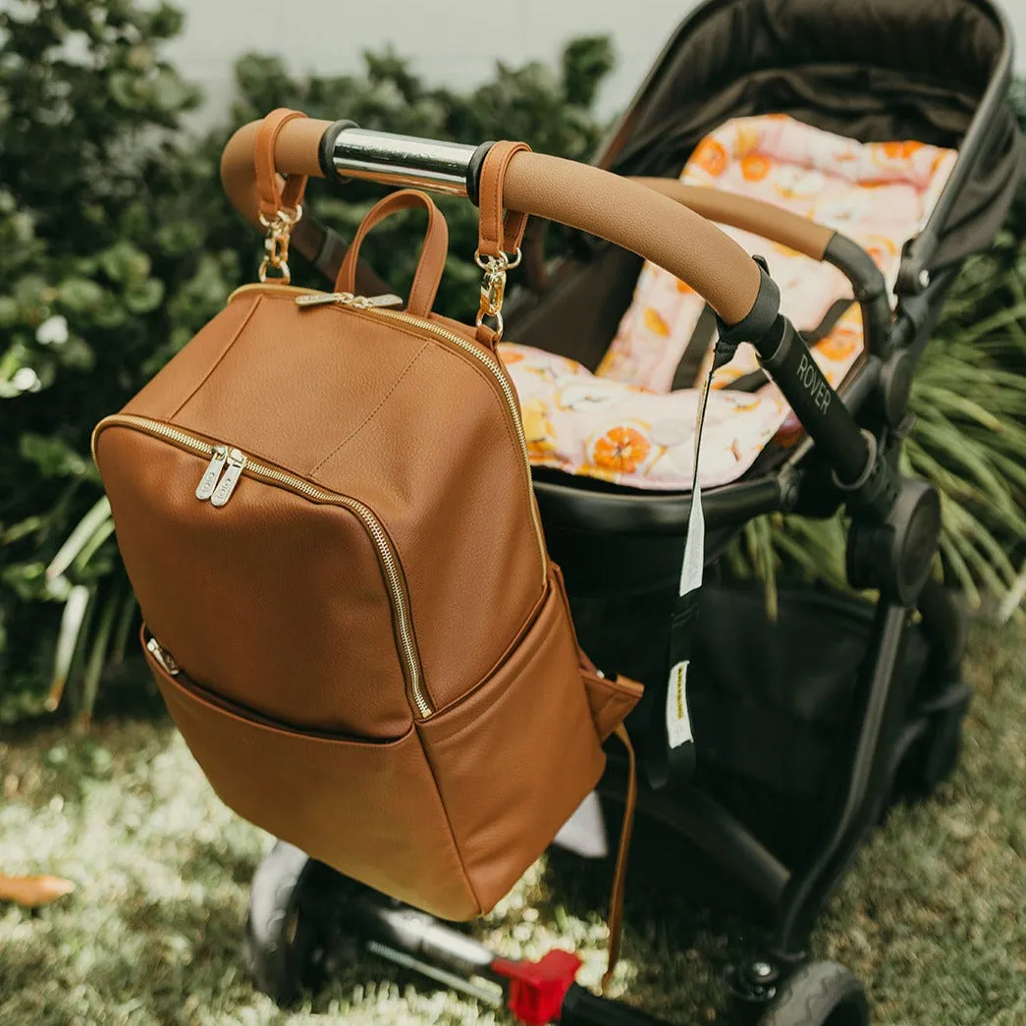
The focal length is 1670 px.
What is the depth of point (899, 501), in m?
1.347
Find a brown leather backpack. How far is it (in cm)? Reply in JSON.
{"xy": [358, 573], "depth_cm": 105.4}
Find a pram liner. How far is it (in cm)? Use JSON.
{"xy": [675, 315], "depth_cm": 161.5}
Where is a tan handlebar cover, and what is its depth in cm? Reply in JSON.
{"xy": [562, 204], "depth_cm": 106.6}
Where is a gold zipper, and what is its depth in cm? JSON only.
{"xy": [317, 497], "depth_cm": 105.2}
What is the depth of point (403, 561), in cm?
105.3
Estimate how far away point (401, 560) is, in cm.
105.2
